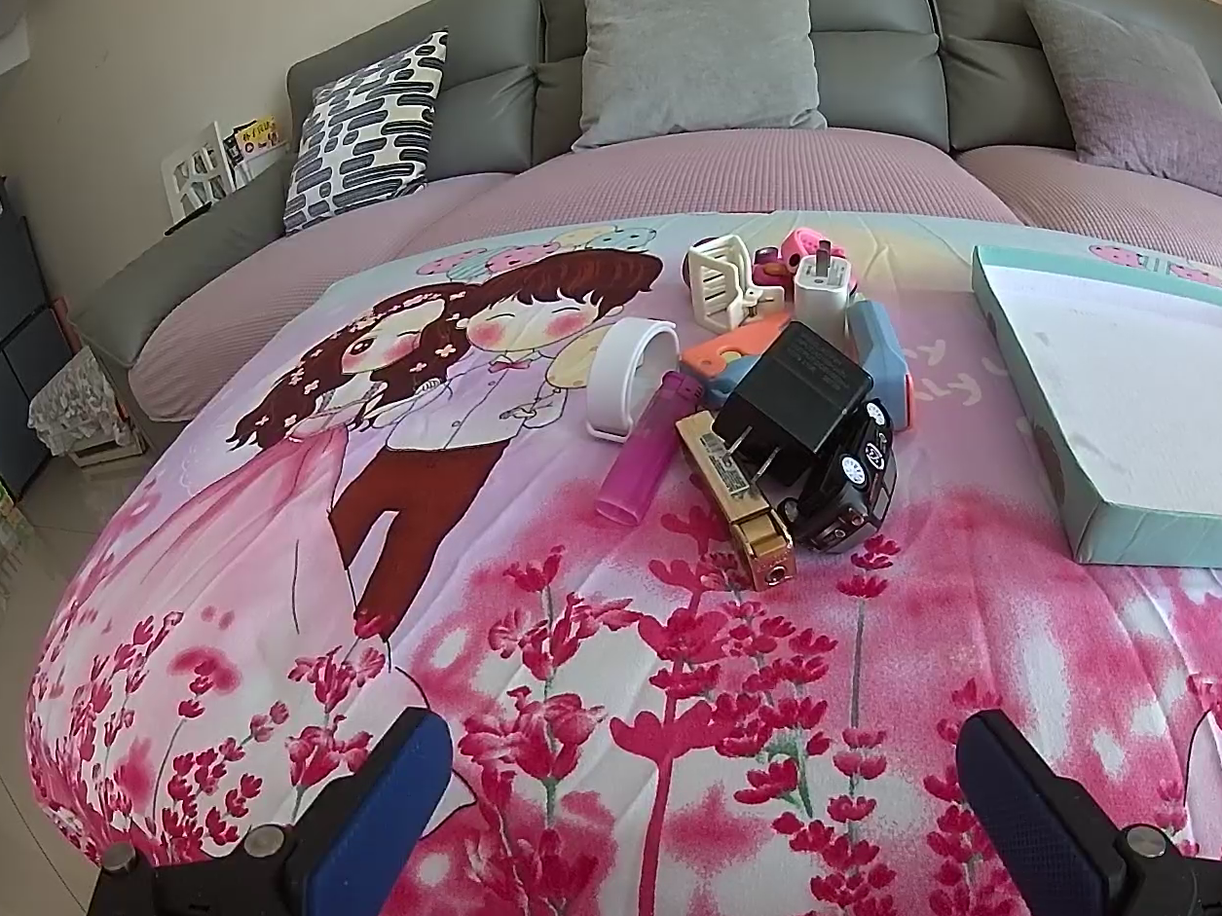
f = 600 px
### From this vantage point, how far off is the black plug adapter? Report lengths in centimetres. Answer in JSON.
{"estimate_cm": 21.0}

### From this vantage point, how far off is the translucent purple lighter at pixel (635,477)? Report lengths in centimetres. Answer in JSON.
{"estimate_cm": 23.2}

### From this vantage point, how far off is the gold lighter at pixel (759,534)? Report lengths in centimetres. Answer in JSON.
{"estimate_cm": 19.6}

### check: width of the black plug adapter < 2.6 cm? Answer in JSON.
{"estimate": false}

